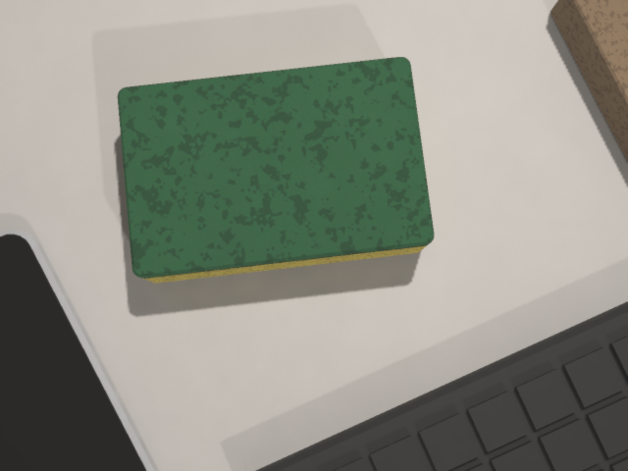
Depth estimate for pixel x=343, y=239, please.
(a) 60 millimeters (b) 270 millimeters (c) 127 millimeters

b

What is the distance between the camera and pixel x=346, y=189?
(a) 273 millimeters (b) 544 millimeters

a

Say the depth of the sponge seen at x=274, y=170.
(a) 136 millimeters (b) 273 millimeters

b

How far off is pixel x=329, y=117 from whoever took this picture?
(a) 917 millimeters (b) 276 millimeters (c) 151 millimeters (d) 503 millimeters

b

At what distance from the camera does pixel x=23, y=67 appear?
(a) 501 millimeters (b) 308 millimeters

b

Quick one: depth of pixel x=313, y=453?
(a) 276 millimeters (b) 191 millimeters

a

